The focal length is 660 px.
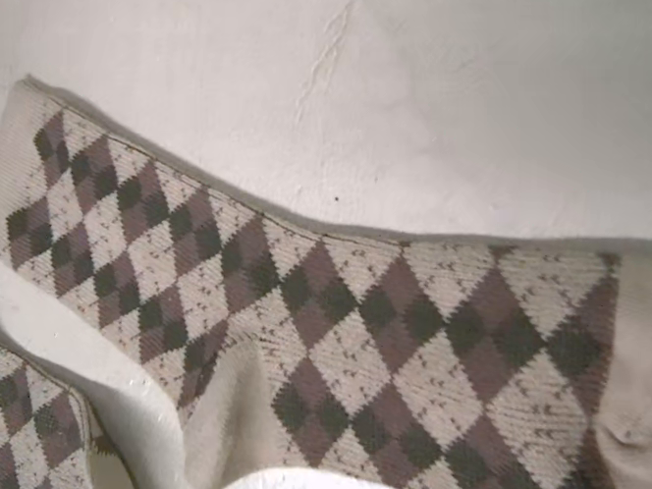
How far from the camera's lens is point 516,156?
0.205 metres

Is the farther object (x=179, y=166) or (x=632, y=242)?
(x=179, y=166)

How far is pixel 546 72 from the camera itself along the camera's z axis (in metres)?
0.198

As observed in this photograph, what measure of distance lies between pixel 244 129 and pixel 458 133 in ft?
0.271

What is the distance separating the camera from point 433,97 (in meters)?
0.214

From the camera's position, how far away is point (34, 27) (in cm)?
29.8

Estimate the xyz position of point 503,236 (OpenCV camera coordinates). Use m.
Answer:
(0.054, -0.003, 0.208)

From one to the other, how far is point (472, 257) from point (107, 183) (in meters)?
0.154

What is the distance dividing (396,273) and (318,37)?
0.082 meters

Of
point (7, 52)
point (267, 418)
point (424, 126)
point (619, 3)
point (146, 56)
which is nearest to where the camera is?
point (619, 3)

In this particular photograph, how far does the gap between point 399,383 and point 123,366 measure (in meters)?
0.126

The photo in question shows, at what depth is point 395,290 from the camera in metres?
0.223

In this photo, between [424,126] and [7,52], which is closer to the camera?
[424,126]

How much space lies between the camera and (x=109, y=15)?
27.6 cm

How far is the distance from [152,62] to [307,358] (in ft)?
0.424

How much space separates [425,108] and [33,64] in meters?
0.194

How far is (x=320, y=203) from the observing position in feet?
0.774

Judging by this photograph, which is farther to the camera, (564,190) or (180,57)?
(180,57)

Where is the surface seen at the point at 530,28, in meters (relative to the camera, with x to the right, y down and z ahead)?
(0.061, -0.061, 0.200)

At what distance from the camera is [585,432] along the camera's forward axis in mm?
199

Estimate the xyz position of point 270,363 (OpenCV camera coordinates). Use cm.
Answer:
(-2.1, 3.9, 24.4)

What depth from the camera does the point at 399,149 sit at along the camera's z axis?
222mm

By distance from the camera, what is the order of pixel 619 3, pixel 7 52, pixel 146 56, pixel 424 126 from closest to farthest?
pixel 619 3 < pixel 424 126 < pixel 146 56 < pixel 7 52
